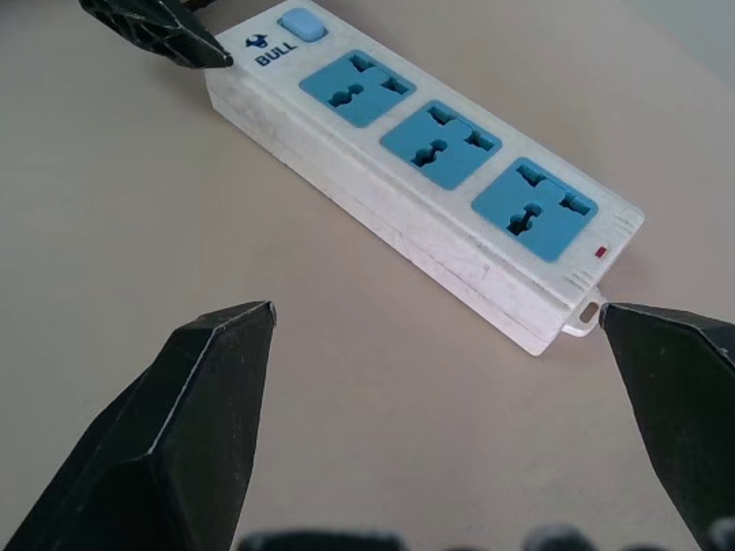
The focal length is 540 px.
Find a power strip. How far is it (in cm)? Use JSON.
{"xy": [480, 206], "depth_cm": 19.3}
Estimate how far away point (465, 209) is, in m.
0.19
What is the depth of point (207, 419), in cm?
6.9
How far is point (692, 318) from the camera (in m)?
0.08
